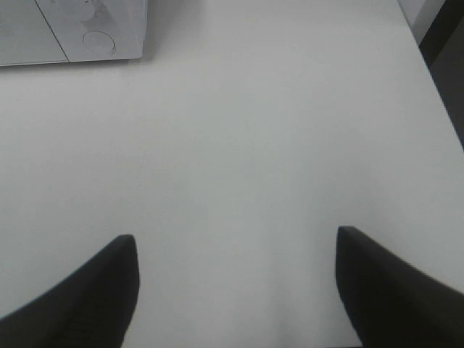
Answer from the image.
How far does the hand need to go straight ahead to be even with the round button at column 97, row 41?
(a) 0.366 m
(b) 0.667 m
(a) 0.366 m
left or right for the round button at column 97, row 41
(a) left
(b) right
(a) left
